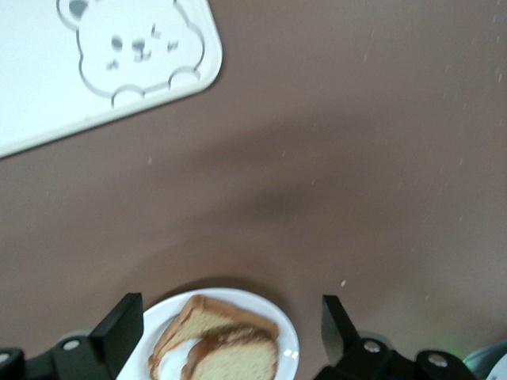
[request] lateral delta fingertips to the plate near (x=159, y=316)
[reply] left: 9.1 centimetres
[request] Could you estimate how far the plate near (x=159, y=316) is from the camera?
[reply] around 33.0 centimetres
